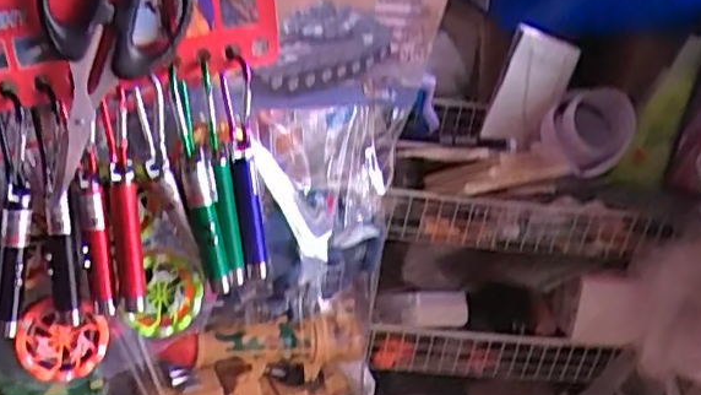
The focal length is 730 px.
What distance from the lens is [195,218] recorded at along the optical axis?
35.0 centimetres

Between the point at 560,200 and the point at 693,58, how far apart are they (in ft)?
0.529

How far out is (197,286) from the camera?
1.194ft

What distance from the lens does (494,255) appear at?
2.045ft

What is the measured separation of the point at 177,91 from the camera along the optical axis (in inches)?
13.00

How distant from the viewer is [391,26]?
1.283 feet

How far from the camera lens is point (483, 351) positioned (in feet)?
2.043

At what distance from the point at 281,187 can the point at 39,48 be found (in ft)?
0.676

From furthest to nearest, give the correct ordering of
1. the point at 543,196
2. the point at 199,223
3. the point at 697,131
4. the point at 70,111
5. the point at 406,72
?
the point at 697,131 > the point at 543,196 > the point at 406,72 > the point at 199,223 > the point at 70,111

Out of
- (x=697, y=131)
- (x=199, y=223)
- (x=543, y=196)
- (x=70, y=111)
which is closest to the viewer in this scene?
(x=70, y=111)

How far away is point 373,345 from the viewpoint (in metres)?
0.614

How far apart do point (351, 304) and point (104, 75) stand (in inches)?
9.72

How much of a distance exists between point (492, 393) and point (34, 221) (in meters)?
0.505

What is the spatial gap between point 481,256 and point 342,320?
0.179m

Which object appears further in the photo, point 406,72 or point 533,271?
point 533,271

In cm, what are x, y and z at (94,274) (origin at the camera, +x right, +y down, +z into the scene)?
(-12.0, 3.6, 33.9)

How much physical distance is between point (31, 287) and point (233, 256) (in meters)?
0.095

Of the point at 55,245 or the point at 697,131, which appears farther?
the point at 697,131

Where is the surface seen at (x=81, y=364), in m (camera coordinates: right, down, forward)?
(-0.130, 0.081, 0.350)

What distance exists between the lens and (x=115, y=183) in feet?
1.097

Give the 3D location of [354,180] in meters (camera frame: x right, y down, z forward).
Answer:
(0.002, -0.010, 0.431)

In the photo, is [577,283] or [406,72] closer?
[406,72]

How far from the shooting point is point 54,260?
1.093 feet
